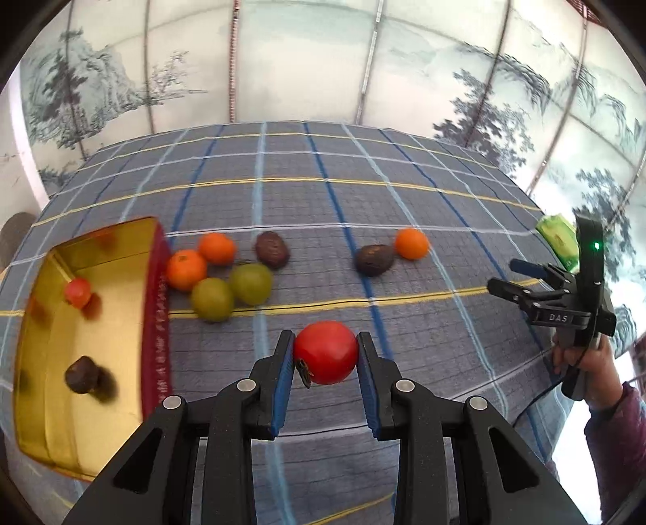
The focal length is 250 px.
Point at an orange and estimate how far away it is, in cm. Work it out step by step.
Location: (411, 243)
Edges: (412, 227), (412, 260)
Size in the image = 260 - 227 = 33 px
True size: about 3.6 cm
Depth = focal length * true size / size in the image = 250 * 3.6 / 33 = 27.3 cm
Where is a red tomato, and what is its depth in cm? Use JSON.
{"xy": [325, 358], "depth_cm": 10.0}
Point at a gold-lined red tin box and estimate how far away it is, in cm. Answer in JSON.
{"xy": [156, 323], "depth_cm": 15.4}
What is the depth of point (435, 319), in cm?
22.6
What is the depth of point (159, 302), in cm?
17.2
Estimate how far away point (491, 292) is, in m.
0.221
